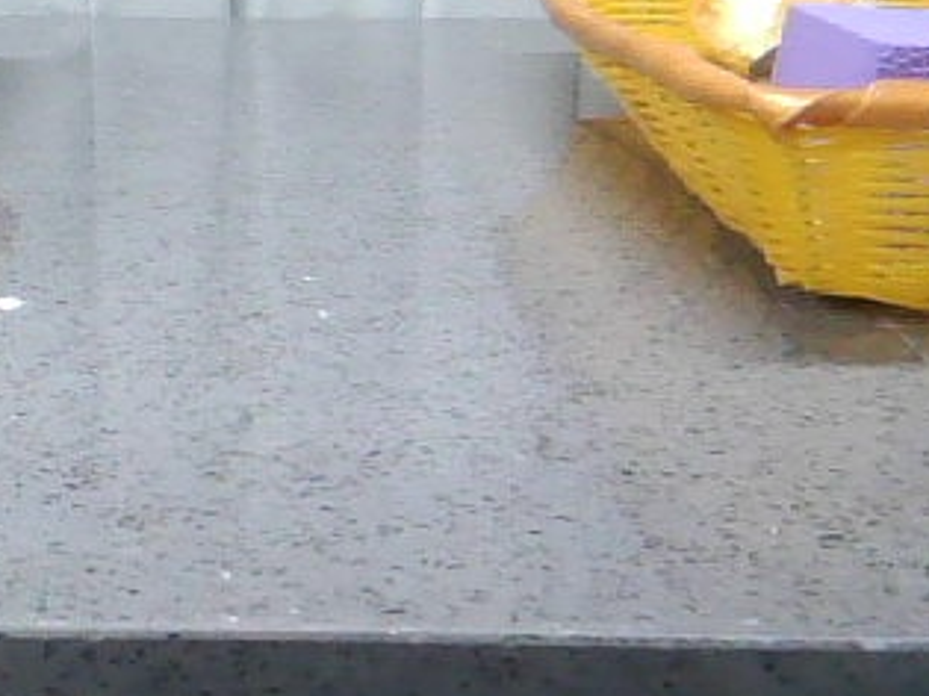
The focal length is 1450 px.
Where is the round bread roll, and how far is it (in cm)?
(744, 4), 57.7 cm
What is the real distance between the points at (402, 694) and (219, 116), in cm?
65.4
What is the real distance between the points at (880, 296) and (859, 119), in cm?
6.4
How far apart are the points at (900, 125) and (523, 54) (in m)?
0.536
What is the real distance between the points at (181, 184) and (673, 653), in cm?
65.9
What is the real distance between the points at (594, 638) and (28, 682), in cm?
9.9
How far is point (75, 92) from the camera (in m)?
0.856
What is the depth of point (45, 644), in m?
0.252
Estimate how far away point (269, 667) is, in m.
0.253
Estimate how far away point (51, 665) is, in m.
0.253
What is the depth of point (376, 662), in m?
0.251
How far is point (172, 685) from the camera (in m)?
0.255
